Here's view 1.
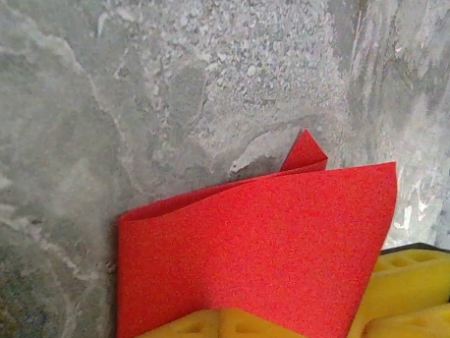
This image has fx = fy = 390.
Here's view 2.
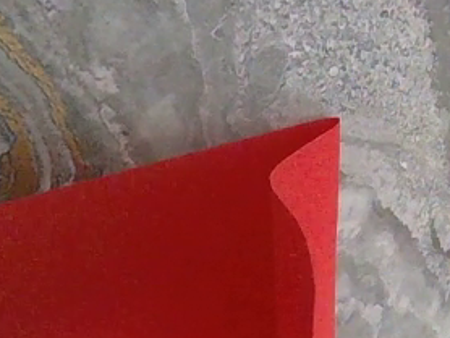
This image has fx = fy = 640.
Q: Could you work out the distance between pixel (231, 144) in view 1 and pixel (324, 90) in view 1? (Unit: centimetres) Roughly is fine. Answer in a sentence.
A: Pixel (324, 90) in view 1 lies at a distance from pixel (231, 144) in view 1 of about 5cm.
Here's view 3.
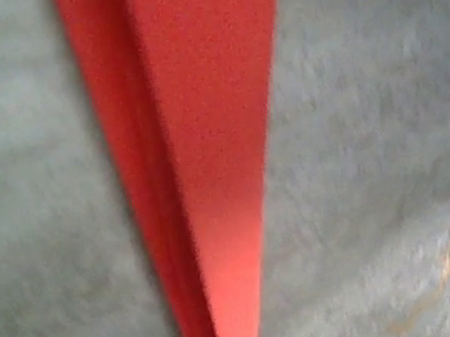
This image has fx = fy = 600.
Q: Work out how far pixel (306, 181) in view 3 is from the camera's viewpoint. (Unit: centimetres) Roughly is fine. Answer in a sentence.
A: Pixel (306, 181) in view 3 is at a depth of 14cm.
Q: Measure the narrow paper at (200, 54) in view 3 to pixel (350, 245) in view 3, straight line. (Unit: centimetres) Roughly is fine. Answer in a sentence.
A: The real-world distance between the narrow paper at (200, 54) in view 3 and pixel (350, 245) in view 3 is approximately 6cm.
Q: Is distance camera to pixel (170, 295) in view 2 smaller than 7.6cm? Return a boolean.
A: false
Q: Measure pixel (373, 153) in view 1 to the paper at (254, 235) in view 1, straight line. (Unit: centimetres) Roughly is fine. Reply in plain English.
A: Straight-line distance, pixel (373, 153) in view 1 to the paper at (254, 235) in view 1: 12cm.
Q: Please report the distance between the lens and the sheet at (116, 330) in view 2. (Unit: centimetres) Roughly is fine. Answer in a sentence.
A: The distance between the camera and the sheet at (116, 330) in view 2 comes out to 11cm.
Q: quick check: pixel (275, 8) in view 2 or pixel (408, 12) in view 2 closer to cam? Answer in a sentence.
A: Of pixel (408, 12) in view 2 and pixel (275, 8) in view 2, the one nearer the lens is pixel (275, 8) in view 2.
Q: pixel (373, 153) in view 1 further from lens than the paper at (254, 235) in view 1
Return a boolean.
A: true
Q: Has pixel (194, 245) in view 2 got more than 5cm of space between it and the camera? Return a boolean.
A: true
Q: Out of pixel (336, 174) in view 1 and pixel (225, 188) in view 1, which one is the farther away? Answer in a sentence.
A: Of pixel (336, 174) in view 1 and pixel (225, 188) in view 1, the one with the larger depth is pixel (336, 174) in view 1.
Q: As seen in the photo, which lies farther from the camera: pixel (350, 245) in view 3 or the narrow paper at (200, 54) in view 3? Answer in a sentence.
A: Of pixel (350, 245) in view 3 and the narrow paper at (200, 54) in view 3, the one sitting further away is pixel (350, 245) in view 3.
